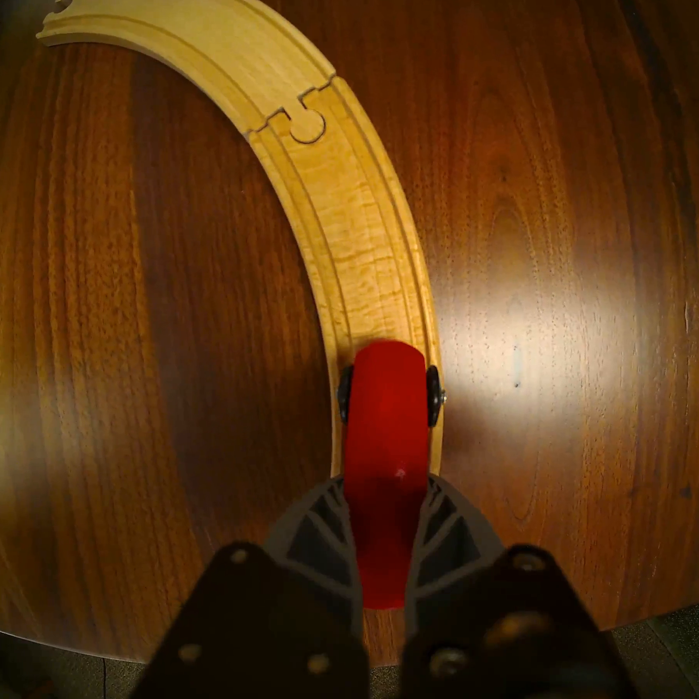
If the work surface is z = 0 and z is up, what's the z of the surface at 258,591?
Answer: 8.2 cm
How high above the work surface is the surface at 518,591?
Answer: 8.3 cm
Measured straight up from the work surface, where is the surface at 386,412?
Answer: 3.6 cm
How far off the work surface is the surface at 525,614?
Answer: 8.8 cm
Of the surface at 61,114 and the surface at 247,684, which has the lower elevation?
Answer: The surface at 61,114
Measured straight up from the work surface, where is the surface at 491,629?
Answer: 9.1 cm
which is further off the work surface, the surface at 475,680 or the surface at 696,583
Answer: The surface at 475,680
